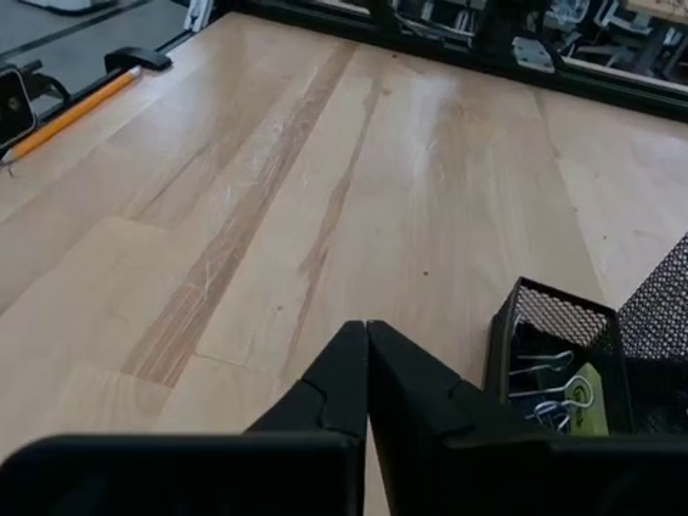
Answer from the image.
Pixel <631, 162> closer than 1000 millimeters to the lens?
Yes.

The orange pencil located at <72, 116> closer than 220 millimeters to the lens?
No.

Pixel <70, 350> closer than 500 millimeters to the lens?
Yes.

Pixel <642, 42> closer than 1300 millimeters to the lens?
No.

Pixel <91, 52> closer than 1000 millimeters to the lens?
No.

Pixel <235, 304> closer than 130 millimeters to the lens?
No.

